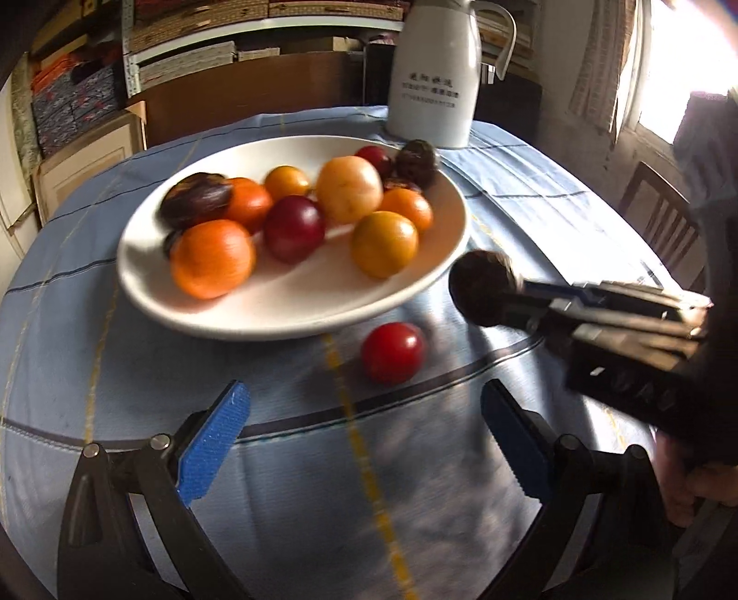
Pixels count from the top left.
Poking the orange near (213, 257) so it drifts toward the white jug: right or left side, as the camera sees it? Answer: left
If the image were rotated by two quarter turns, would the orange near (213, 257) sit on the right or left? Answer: right
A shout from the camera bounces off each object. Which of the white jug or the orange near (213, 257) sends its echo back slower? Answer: the white jug
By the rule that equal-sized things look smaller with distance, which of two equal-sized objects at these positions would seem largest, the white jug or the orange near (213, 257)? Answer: the orange
